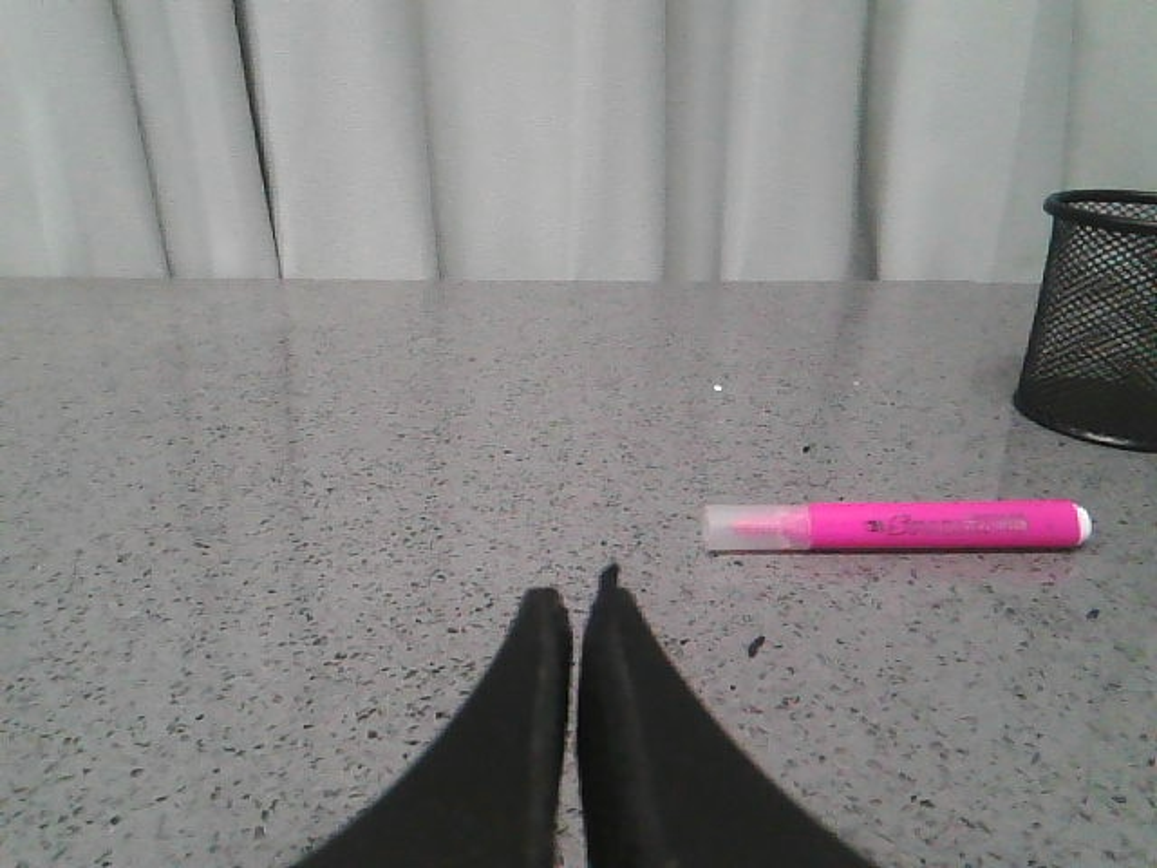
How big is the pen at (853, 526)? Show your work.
Physical size ≈ 13.3 cm
Edge pixels: (702, 528), (1092, 524)
Apparent size = √((1092 - 702)² + (528 - 524)²) = 390 px
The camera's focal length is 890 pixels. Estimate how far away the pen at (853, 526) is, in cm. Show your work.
Distance from the camera = focal length · physical size / apparent size = 890 · 13.3 / 390 = 30.4 cm
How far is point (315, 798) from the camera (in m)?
0.206
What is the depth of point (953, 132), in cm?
60.6
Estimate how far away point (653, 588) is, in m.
0.283
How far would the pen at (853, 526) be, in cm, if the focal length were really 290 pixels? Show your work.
Distance from the camera = focal length · physical size / apparent size = 290 · 13.3 / 390 = 9.9 cm
